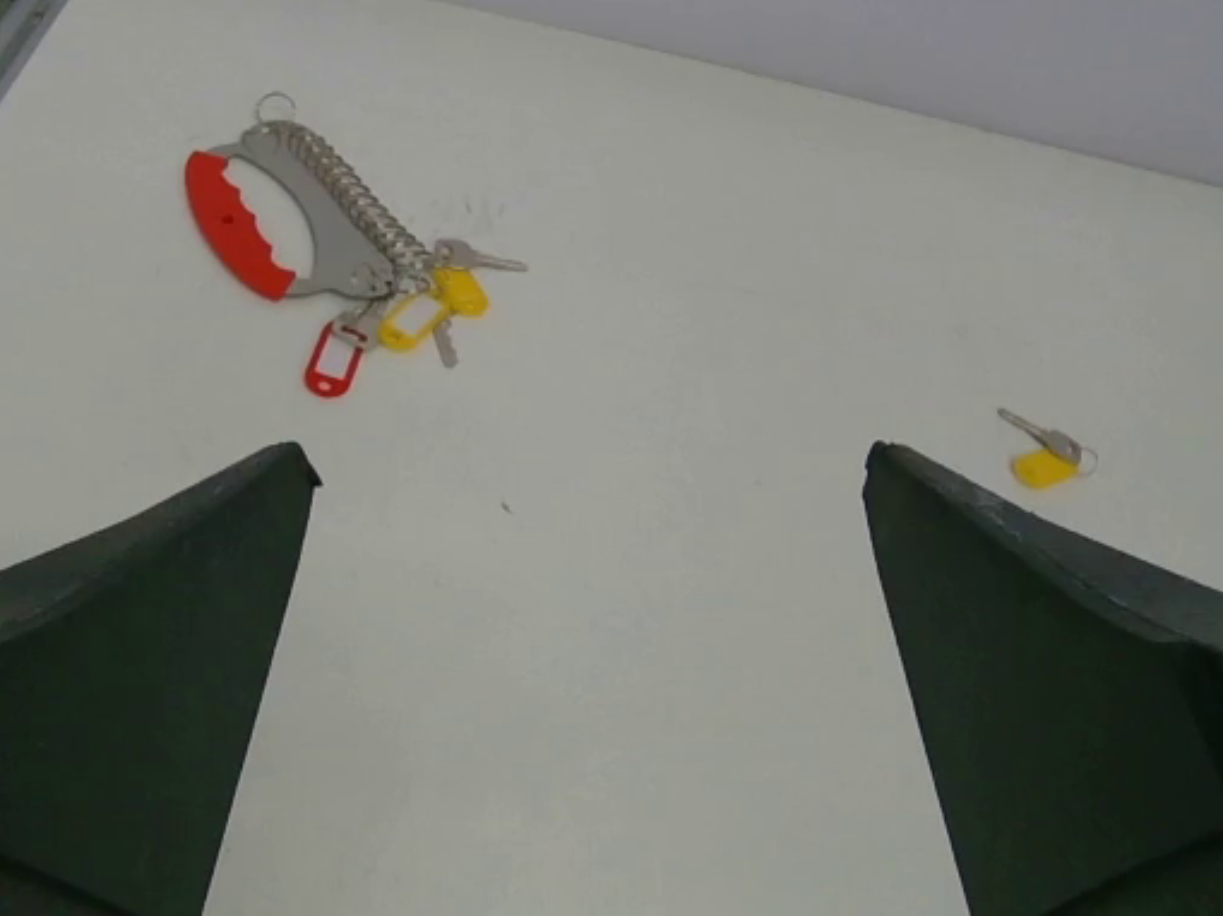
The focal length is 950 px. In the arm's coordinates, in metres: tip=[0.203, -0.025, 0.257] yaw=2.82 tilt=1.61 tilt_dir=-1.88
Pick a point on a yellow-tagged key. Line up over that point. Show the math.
Yellow-tagged key: at (457, 284)
Where the gripper would land: (419, 862)
Error right in the image ≈ -0.016 m (measured parallel to the ground, though from here the point appears right of the landing spot)
Error up in the image ≈ 0.285 m
Image right, in the arm's axes = (cos(yaw), sin(yaw)) = (cos(2.82), sin(2.82)) = (-0.949, 0.316)
Image up, in the arm's axes = (-sin(yaw), cos(yaw)) = (-0.316, -0.949)
Move = error right * image right + error up * image up = -0.016 * (-0.949, 0.316) + 0.285 * (-0.316, -0.949) = (-0.075, -0.276) m
Goal = tip + move = (0.203, -0.025) + (-0.075, -0.276) = (0.128, -0.301) m
Distance to move = sqrt((-0.075)^2 + (-0.276)^2) = 0.286 m
Already lined up (within 0.02 m)? 0.286 >= 0.02, so no
